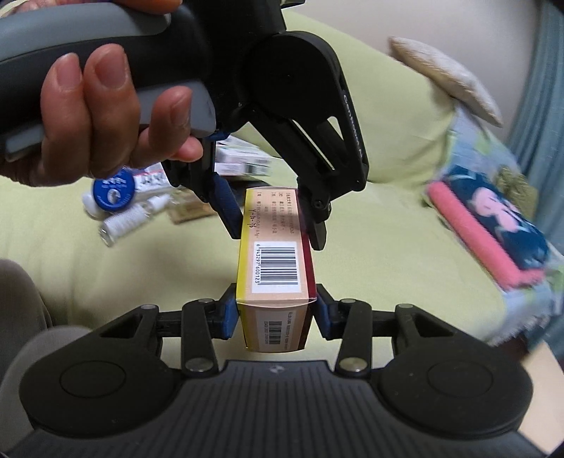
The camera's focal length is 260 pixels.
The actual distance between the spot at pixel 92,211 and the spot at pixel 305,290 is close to 322 mm.
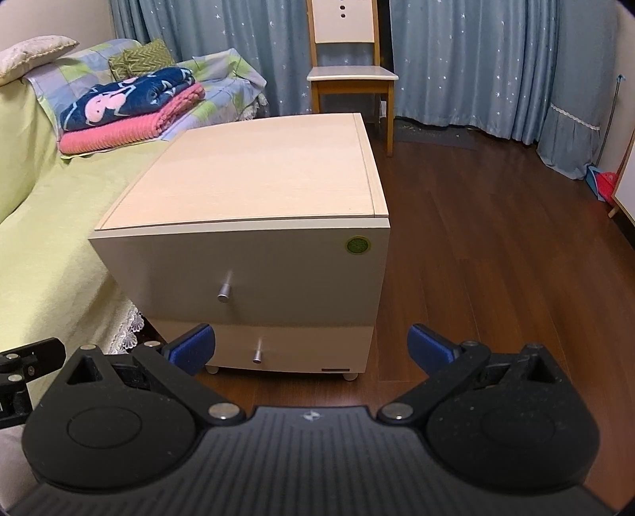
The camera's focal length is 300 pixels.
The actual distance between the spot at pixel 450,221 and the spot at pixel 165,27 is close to 1803 mm.
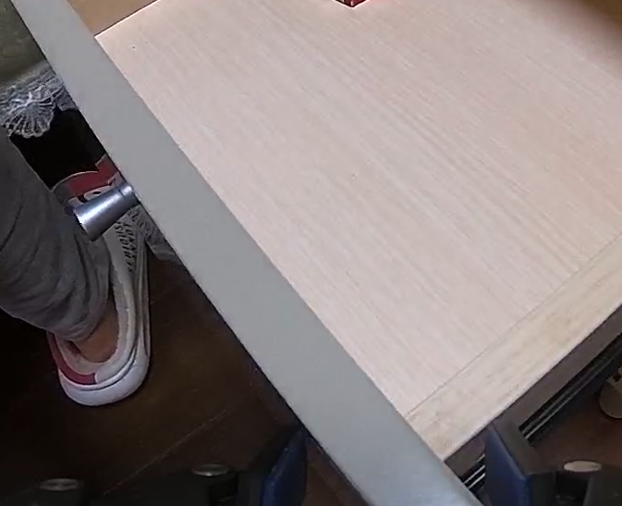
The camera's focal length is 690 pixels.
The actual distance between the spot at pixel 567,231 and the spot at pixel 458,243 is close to 43 mm.
